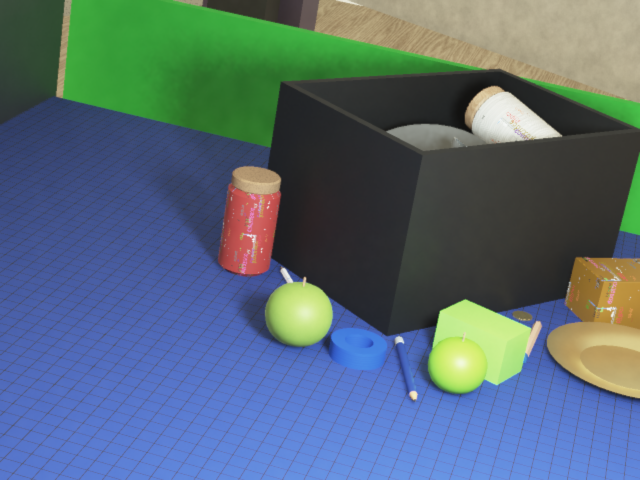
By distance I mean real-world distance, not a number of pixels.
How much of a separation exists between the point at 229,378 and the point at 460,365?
0.787 feet

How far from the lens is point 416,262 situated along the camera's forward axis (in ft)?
5.081

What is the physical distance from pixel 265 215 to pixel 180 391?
0.320 meters

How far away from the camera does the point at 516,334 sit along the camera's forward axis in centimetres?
149.9

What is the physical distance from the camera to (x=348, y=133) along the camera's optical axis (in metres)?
1.578

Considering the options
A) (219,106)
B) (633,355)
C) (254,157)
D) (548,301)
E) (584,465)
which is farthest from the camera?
(219,106)

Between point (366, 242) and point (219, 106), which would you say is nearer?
point (366, 242)

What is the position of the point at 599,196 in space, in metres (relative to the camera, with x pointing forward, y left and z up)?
(1.714, -0.348, 0.054)

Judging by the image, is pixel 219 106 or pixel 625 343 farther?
pixel 219 106

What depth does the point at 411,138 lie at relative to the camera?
1.745m

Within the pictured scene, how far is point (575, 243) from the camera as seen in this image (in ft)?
5.650

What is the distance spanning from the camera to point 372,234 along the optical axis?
156.6 cm

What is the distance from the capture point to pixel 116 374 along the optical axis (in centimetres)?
138.6

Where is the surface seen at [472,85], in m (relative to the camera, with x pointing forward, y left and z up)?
(1.863, -0.206, 0.209)

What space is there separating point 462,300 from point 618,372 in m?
0.198

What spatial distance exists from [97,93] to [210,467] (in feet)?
3.721

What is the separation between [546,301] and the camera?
173.2 centimetres

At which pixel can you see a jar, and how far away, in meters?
[249,221], 1.626 meters
